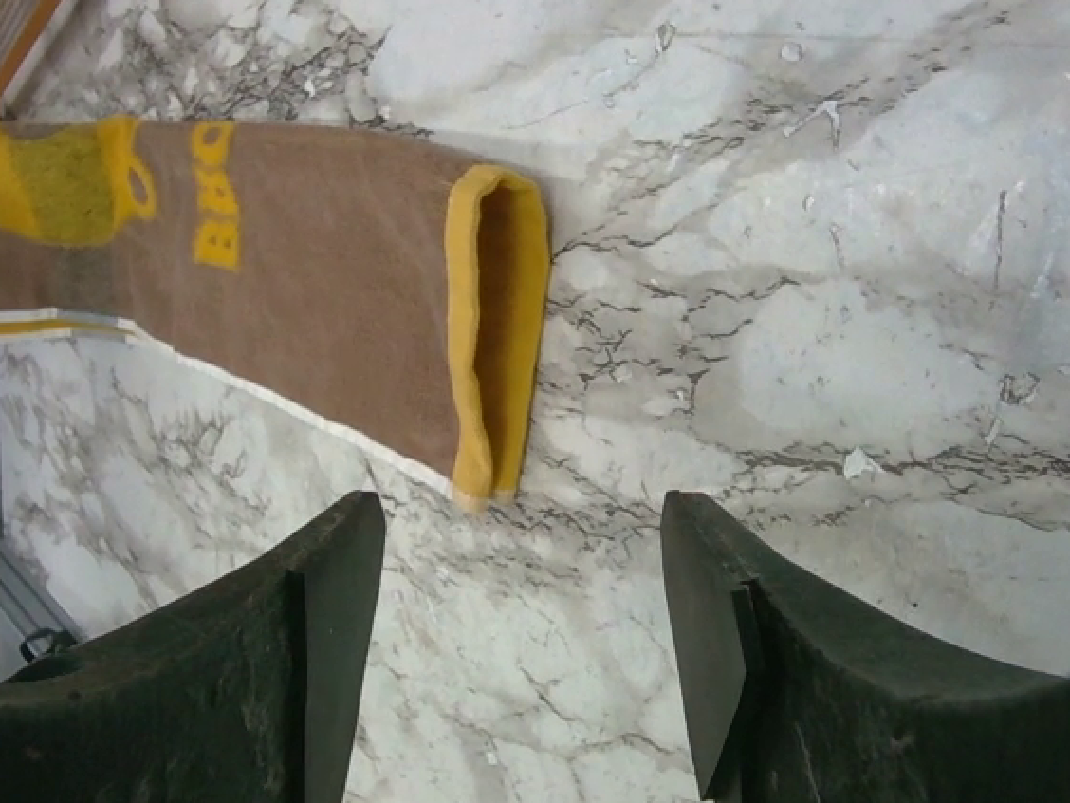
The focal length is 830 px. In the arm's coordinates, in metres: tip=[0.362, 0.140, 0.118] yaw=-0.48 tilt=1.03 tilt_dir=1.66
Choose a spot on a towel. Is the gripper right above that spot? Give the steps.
Towel: at (317, 257)
Where the gripper would land: (785, 449)
Offset right in the image ≈ -0.191 m
Offset up in the image ≈ 0.065 m
Image right, in the arm's axes = (cos(yaw), sin(yaw)) = (cos(-0.48), sin(-0.48)) = (0.887, -0.462)
Image up, in the arm's axes = (-sin(yaw), cos(yaw)) = (0.462, 0.887)
Move = offset right × image right + offset up × image up = -0.191 × (0.887, -0.462) + 0.065 × (0.462, 0.887) = (-0.139, 0.146) m
Target = tip + move = (0.362, 0.140) + (-0.139, 0.146) = (0.223, 0.286) m
Distance to move = √((-0.139)² + 0.146²) = 0.202 m
Lined up (within 0.02 m)? 0.202 ≥ 0.02, so no
